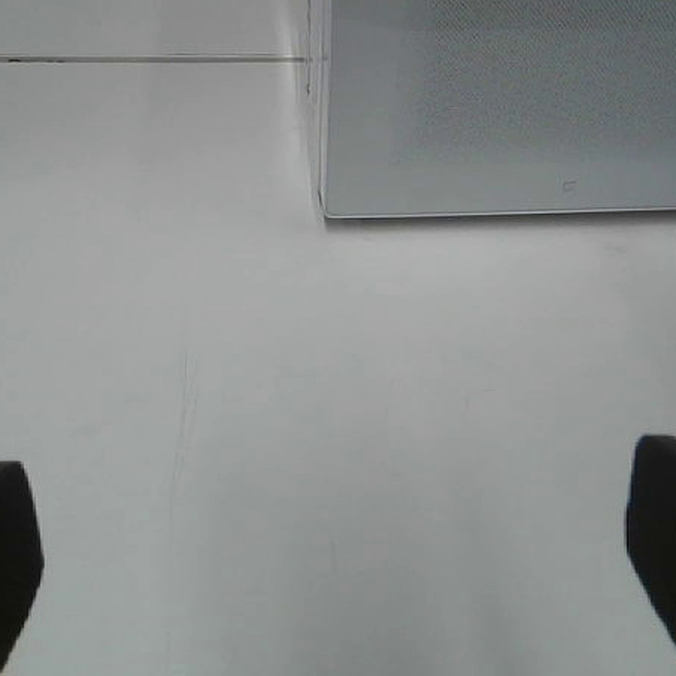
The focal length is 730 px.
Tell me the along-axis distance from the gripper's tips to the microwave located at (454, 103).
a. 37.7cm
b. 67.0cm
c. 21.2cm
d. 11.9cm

a. 37.7cm

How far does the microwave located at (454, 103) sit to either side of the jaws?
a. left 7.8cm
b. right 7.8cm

b. right 7.8cm

